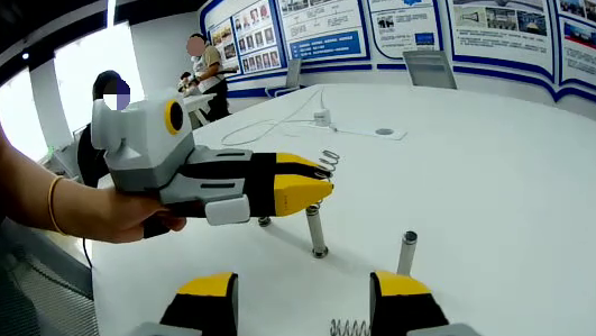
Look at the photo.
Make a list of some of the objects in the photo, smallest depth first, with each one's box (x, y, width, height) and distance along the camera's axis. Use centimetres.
- silver metal cylinder: [396, 230, 22, 46]; 15.1 cm
- silver metal cylinder: [306, 205, 22, 53]; 22.1 cm
- white power adapter: [313, 109, 18, 18]; 57.4 cm

